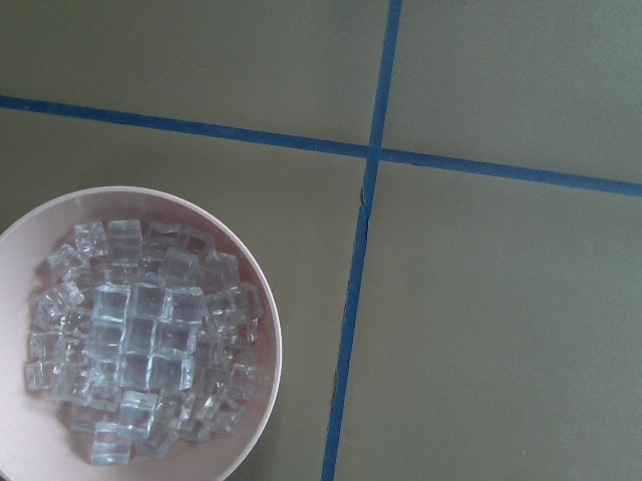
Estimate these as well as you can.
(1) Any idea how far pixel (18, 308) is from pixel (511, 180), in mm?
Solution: That's roughly 386 mm.
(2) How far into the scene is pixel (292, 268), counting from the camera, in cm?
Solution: The camera is 38.0 cm from pixel (292, 268).
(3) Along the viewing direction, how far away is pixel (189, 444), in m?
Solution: Roughly 0.328 m from the viewpoint.
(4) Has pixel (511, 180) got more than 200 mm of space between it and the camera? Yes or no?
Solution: yes
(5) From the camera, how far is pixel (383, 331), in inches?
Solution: About 14.9 in.
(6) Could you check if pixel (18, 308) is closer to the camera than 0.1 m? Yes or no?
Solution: no
